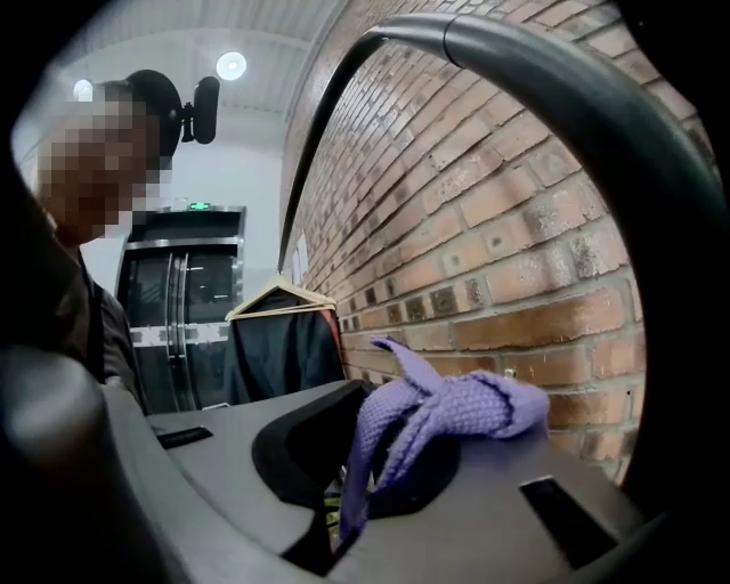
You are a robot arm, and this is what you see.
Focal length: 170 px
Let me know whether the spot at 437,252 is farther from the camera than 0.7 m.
no
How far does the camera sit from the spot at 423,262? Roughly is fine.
approx. 32 cm
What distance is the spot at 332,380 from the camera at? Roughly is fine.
approx. 57 cm
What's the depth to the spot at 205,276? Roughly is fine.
approx. 192 cm
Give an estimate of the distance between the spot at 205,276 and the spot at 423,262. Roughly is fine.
approx. 286 cm
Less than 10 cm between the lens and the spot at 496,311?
no
